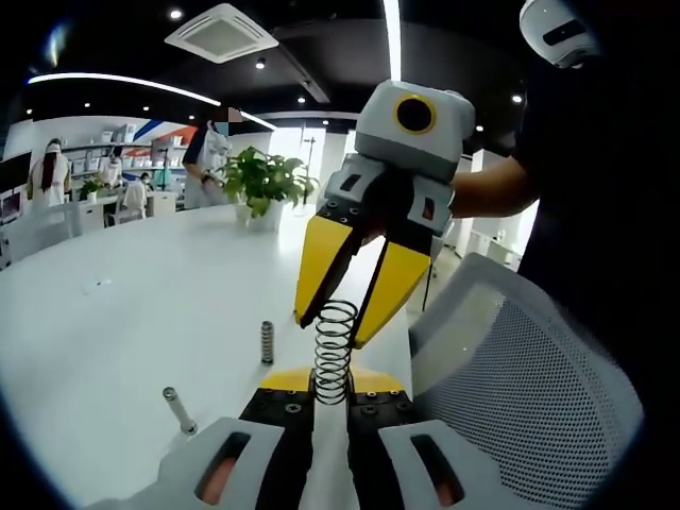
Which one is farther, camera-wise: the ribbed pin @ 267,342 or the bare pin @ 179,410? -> ribbed pin
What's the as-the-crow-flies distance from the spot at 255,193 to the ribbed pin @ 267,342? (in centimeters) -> 67.0
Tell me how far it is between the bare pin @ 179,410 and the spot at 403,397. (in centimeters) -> 16.5
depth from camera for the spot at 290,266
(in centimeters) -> 54.1
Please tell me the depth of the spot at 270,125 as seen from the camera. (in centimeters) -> 500.4
